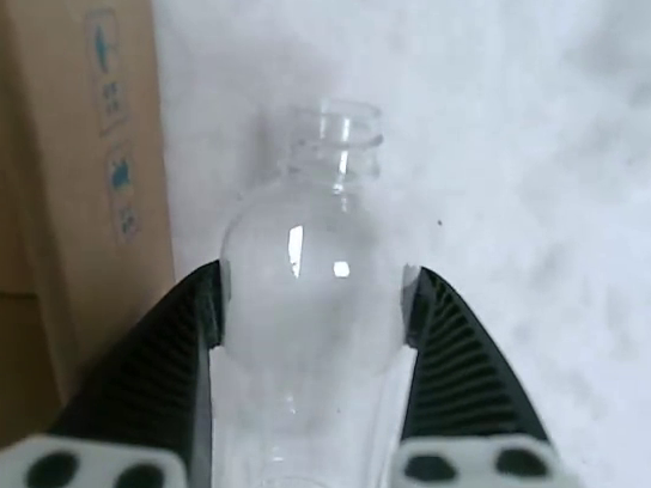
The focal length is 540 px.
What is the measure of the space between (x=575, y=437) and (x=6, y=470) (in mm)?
149

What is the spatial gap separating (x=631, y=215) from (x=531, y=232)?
2.3cm

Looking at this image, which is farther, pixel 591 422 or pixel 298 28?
pixel 591 422

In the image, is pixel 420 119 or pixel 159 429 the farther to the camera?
pixel 420 119

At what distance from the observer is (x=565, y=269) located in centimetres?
13.8

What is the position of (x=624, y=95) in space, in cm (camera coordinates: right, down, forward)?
(6.6, -3.3, 12.0)

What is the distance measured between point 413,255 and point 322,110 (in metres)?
0.04

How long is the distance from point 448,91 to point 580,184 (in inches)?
1.56

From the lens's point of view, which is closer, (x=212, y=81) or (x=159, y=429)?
(x=159, y=429)

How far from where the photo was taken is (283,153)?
4.99 inches

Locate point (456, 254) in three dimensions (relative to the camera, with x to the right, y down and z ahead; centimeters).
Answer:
(3.3, 0.3, 13.7)

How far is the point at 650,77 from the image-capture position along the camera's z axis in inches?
4.67

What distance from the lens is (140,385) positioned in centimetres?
9.5

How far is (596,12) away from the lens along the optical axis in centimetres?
11.3

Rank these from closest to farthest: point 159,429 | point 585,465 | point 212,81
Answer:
point 159,429, point 212,81, point 585,465

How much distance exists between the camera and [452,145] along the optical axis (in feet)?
0.41

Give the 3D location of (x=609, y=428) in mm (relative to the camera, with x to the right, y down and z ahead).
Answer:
(83, 54, 160)

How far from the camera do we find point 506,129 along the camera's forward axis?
0.12m

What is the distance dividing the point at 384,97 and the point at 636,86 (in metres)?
0.06

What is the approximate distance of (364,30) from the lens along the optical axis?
11.5cm

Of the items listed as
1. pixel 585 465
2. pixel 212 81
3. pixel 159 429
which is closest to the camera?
pixel 159 429

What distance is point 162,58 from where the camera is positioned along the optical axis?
4.69 inches

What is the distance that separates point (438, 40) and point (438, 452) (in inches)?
3.25
